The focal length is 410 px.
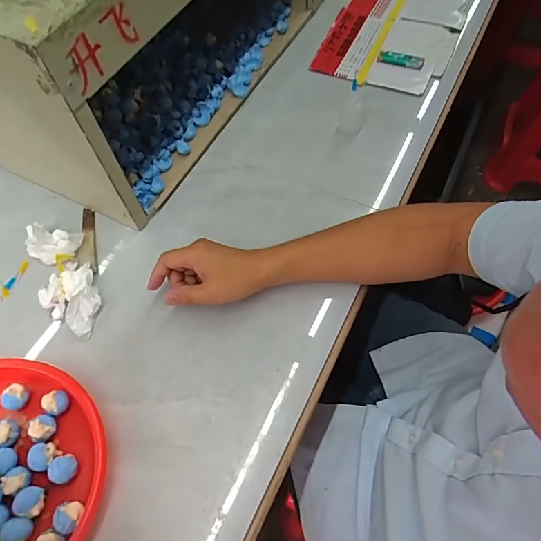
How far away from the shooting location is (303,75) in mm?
721

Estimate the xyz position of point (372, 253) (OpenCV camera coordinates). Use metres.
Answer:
(0.121, -0.021, 0.492)

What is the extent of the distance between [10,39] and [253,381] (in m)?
0.41

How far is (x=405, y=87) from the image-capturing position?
0.70 meters

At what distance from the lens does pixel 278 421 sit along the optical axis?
46.4 centimetres

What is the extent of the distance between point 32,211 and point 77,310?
204 millimetres

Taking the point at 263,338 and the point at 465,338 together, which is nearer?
the point at 263,338

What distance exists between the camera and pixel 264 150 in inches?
25.57

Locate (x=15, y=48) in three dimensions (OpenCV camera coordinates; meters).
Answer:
(-0.226, -0.197, 0.363)

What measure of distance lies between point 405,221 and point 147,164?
14.92 inches

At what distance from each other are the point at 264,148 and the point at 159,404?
1.334 feet

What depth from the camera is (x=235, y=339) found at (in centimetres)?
50.5

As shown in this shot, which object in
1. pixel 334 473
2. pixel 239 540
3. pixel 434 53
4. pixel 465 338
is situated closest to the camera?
pixel 239 540

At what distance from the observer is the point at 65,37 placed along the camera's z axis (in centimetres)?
37.3

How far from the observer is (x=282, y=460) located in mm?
445

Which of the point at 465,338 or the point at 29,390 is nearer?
the point at 29,390

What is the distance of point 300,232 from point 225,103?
0.869 ft

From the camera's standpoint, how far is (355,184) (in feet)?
2.34

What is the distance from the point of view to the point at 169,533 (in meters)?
0.42

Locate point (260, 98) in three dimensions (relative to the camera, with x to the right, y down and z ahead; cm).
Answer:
(-1.7, -28.7, 68.6)

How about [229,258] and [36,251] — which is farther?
[36,251]

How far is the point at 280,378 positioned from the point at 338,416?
0.16 m

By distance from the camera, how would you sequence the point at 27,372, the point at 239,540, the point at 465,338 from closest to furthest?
the point at 239,540 < the point at 27,372 < the point at 465,338
